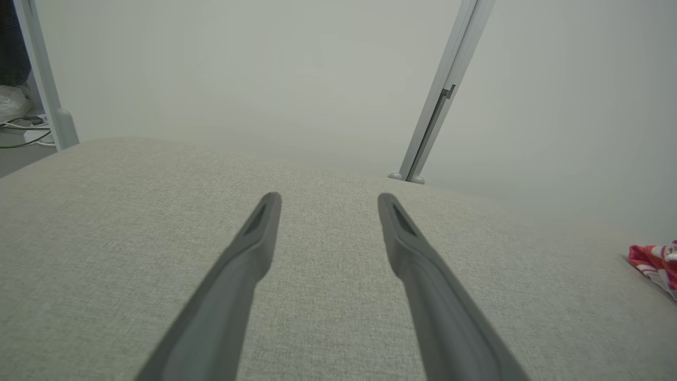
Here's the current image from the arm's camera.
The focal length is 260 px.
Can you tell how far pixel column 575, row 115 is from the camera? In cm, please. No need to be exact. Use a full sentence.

From the lens, pixel column 575, row 115 is about 66 cm away.

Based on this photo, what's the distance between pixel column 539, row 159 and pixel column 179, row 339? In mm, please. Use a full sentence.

The actual distance between pixel column 539, row 159 and pixel column 179, row 339 is close to 920 mm.

